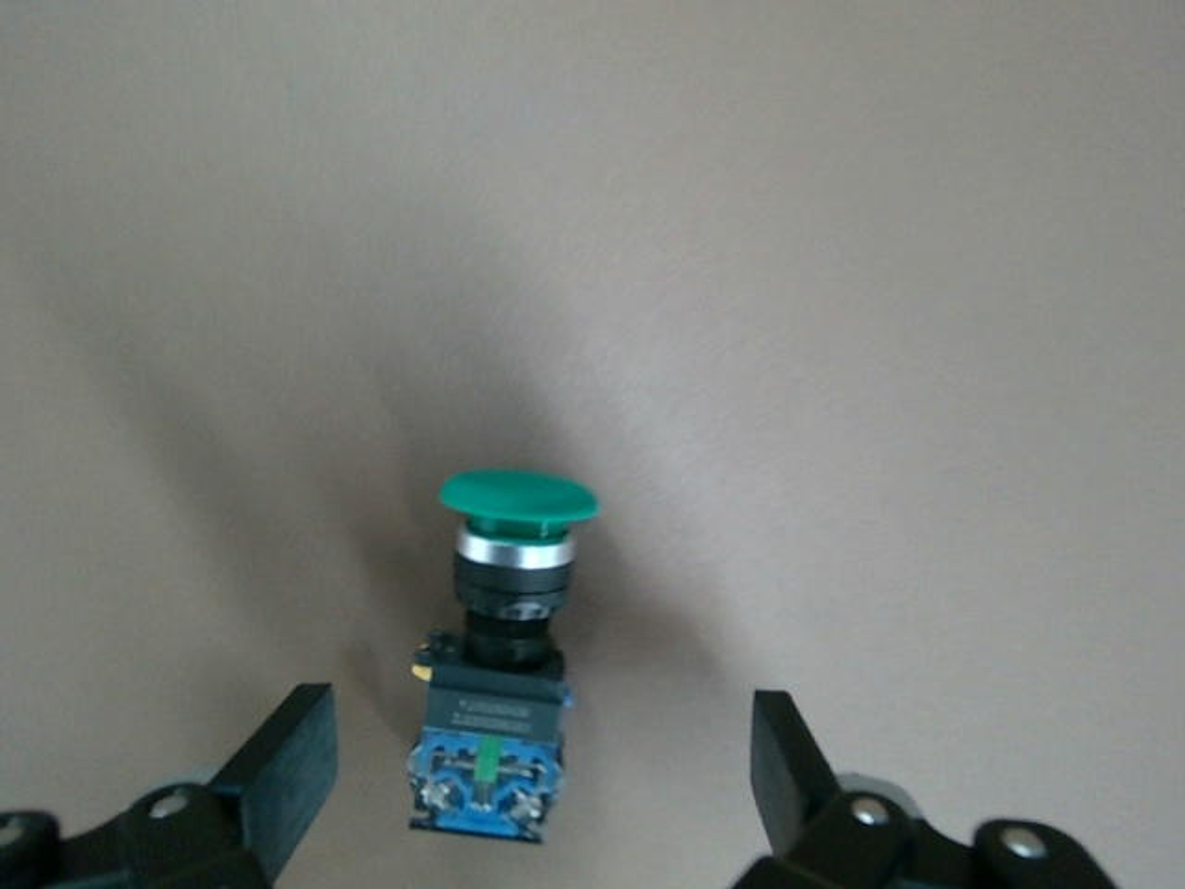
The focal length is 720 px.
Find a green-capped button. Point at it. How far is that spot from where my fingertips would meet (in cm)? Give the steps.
Where the fingertips would meet: pixel (549, 708), depth ≈ 16.4 cm
Green-capped button: pixel (515, 504), depth ≈ 16.4 cm
Ahead = object depth - fingertip depth = 16.4 - 16.4 = 0.0 cm
Right of the fingertips ≈ -0.8 cm
Down from the fingertips ≈ -4.7 cm
Straight-line distance = √(ahead² + right² + down²) = √(0.0² + (-0.8)² + (-4.7)²) = 4.8 cm
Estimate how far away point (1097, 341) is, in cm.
20.6
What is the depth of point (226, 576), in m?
0.189
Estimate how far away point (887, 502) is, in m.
0.202
